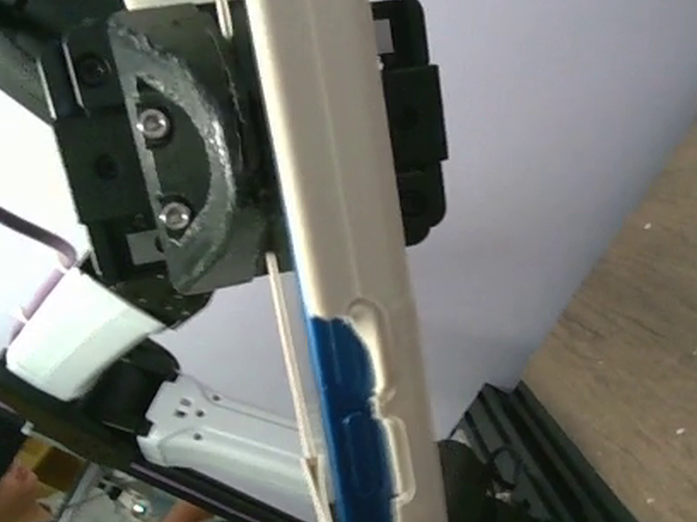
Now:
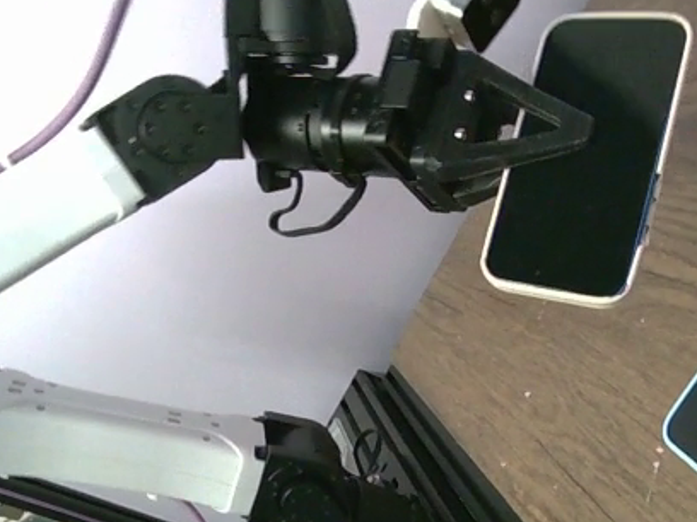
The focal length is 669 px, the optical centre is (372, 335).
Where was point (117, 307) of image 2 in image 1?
[259, 307]
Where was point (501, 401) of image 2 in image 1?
[648, 435]
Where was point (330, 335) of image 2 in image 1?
[460, 347]
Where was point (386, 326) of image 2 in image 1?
[517, 342]
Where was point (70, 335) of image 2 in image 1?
[215, 330]
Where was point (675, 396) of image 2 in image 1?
out of view
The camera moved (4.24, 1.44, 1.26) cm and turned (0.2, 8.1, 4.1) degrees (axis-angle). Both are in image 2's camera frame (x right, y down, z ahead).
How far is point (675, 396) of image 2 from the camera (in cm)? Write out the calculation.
Match in image 1: out of view, so can't triangulate
Depth by eye ≈ 37.3 cm
